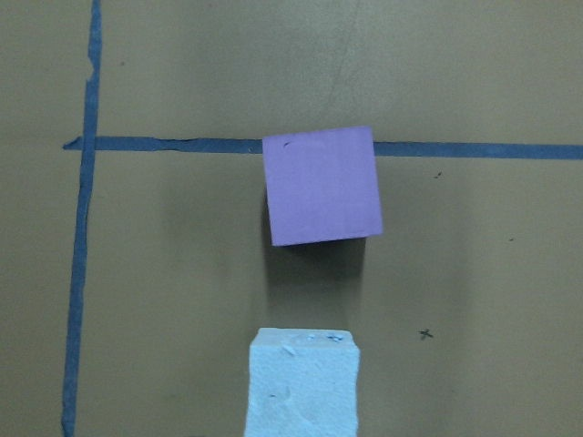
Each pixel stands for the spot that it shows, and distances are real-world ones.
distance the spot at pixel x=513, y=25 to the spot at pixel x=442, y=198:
13.1 cm
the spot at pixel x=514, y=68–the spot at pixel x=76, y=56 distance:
30.6 cm
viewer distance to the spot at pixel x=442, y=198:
28.5 cm
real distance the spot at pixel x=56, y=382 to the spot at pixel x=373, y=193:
24.3 cm
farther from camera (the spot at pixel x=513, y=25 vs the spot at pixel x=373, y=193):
the spot at pixel x=513, y=25
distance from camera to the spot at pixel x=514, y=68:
28.9 cm
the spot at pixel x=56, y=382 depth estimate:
28.2 cm
